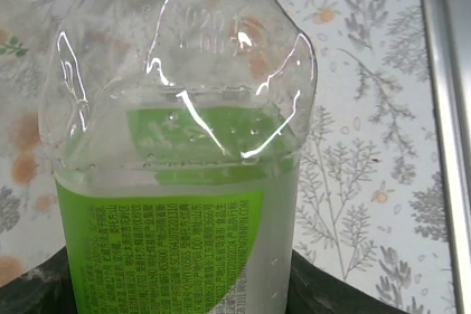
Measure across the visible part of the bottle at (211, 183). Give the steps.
Actual size ~ 4.7 cm
Opposite edges: (57, 183), (297, 183)
Size in the image = 297 - 57 = 240 px
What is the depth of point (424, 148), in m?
0.346
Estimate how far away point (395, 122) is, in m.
0.356
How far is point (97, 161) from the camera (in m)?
0.079
